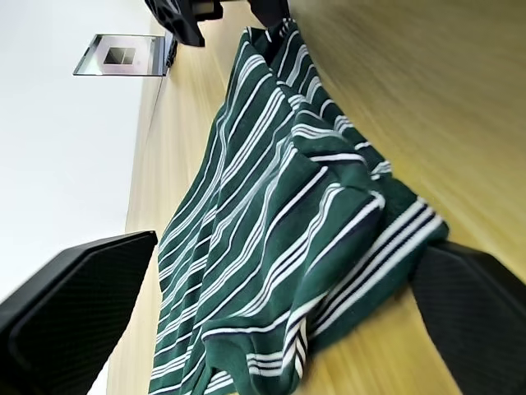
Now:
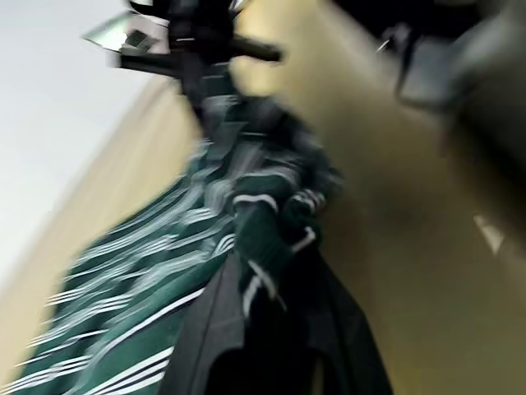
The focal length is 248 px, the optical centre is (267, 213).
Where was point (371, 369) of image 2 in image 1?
on the gripper
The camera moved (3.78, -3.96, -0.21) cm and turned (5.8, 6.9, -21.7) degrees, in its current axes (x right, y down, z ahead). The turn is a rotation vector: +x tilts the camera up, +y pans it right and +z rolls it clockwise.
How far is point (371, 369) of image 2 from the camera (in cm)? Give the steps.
Match in image 1: it moves with the camera, so can't triangulate
Depth ≈ 5.5 cm
